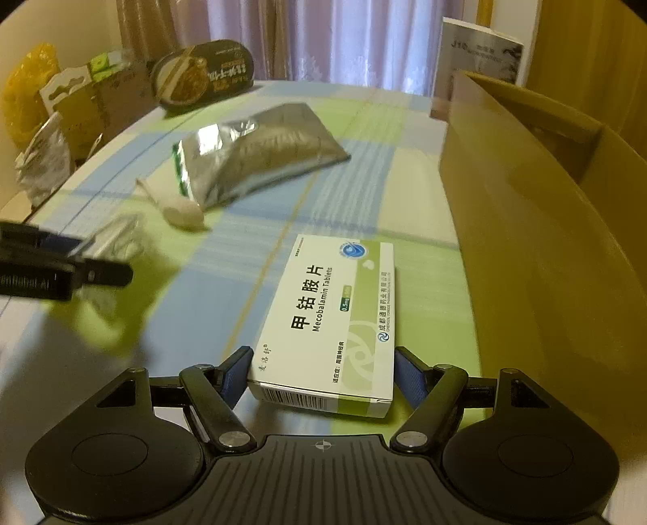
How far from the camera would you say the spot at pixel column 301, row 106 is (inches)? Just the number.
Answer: 12.1
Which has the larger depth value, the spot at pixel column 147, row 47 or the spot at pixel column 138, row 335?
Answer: spot at pixel column 147, row 47
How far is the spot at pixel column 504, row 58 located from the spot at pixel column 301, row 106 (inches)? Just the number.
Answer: 13.0
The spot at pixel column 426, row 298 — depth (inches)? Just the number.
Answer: 8.4
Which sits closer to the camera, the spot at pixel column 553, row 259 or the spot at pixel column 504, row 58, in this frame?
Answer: spot at pixel column 553, row 259
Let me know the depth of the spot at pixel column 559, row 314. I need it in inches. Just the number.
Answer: 3.8
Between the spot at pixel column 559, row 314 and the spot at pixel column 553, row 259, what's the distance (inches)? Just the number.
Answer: 1.0
